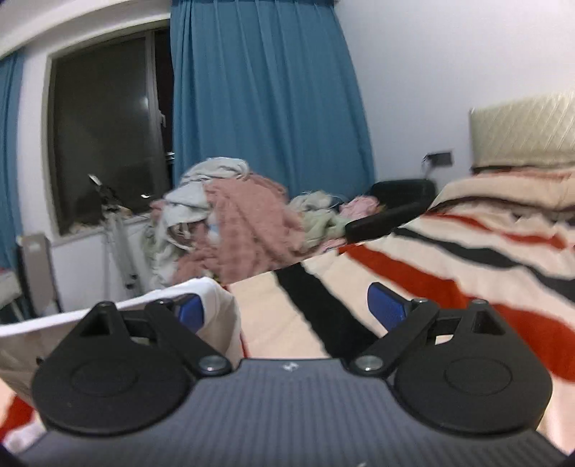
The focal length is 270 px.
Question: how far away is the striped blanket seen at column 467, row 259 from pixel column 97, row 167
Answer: Approximately 7ft.

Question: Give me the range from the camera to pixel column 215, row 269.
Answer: Approximately 4ft.

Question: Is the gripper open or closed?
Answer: It is open.

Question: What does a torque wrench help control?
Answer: How tightly a bolt is turned

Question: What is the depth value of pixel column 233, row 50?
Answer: Approximately 5ft.

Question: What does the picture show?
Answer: A gripper with two black fingers is over a bed with striped bedding and a pile of crumpled fabric, with blue curtains and a dark window behind.

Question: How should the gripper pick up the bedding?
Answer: Pinch a raised fold of the fabric gently and lift it slowly so it doesn't snag.

